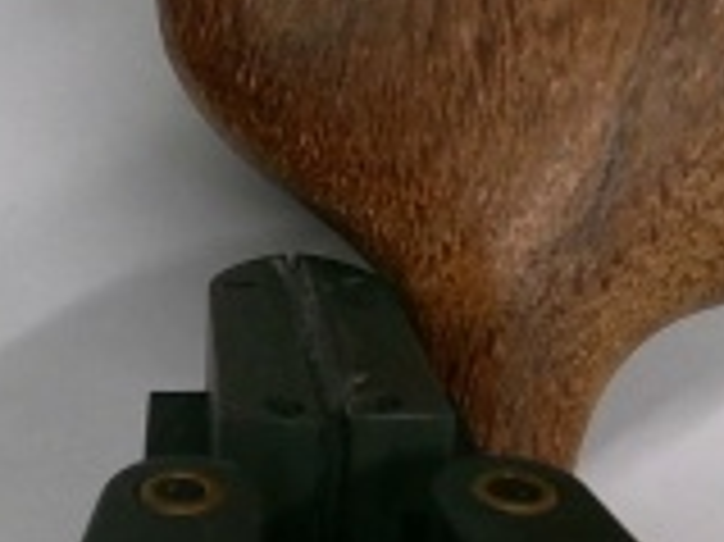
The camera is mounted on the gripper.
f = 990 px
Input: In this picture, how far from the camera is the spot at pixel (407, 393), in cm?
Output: The camera is 8.0 centimeters from the spot at pixel (407, 393).
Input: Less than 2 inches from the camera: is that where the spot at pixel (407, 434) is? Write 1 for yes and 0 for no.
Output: 0
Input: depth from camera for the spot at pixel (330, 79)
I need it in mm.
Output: Approximately 86 millimeters.
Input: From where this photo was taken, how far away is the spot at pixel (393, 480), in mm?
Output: Around 78 millimeters.
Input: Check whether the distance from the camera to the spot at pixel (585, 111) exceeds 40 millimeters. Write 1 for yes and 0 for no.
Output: 1
